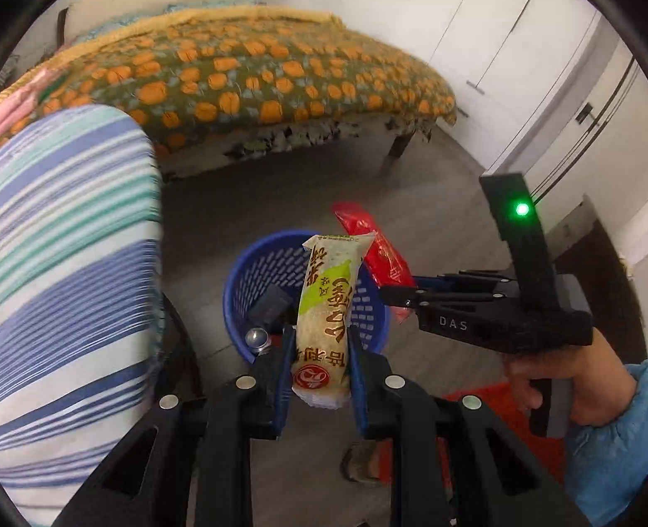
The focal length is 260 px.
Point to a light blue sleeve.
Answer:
[614, 436]

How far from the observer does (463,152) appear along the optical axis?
1.43 metres

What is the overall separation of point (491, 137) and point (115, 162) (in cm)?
179.3

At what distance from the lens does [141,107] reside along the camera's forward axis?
291 mm

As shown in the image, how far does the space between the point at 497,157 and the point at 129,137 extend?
1784mm

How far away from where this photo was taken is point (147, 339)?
0.344ft

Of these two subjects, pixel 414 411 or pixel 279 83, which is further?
pixel 279 83

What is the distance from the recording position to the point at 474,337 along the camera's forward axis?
0.12 m

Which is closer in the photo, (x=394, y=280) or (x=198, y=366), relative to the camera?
(x=394, y=280)

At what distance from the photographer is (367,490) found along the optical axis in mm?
433

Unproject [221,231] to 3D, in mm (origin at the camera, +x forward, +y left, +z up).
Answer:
(678, 290, 92)

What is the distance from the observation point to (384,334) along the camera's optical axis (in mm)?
366

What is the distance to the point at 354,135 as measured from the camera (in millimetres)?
803

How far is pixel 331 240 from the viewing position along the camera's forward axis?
0.450ft

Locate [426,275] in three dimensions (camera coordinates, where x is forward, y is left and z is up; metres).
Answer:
(0.800, -0.343, -0.037)

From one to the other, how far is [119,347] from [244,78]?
1.659 feet

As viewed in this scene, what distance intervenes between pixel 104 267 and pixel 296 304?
47.2cm

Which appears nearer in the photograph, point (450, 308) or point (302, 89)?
point (450, 308)
